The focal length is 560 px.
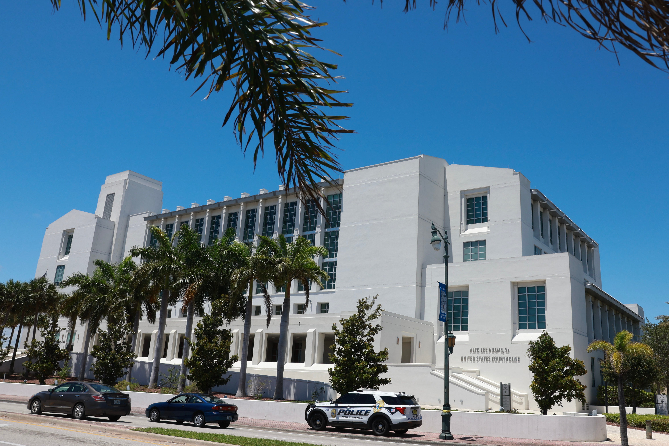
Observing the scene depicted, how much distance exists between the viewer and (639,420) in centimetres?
3096

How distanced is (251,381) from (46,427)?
23.6 metres

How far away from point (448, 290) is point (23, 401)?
29.3 metres

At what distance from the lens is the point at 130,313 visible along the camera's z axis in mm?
48134

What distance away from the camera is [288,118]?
14.0 ft

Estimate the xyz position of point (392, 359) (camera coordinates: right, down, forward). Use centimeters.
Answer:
(411, 960, 3971)

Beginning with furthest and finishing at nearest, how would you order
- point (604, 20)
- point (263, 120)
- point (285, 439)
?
1. point (285, 439)
2. point (263, 120)
3. point (604, 20)

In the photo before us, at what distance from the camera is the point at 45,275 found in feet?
241

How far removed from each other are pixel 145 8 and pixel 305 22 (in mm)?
1162

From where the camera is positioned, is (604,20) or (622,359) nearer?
(604,20)

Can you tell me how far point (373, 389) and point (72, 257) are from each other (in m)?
58.1

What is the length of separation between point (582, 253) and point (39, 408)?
56.2 m

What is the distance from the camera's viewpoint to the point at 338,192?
52.3 m

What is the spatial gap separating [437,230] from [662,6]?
2252 centimetres

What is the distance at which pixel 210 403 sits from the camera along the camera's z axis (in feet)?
78.4

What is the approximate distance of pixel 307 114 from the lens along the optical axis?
4261mm

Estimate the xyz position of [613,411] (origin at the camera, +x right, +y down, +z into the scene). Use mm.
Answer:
(19420, 13144, 38316)

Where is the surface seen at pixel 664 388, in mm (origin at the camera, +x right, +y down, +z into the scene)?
(39173, 19706, 64933)

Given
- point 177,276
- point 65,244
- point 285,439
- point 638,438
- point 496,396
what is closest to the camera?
point 285,439

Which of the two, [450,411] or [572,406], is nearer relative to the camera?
[450,411]

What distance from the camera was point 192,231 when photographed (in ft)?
140

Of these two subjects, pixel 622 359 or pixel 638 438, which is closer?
pixel 622 359

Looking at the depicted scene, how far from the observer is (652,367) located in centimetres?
4160
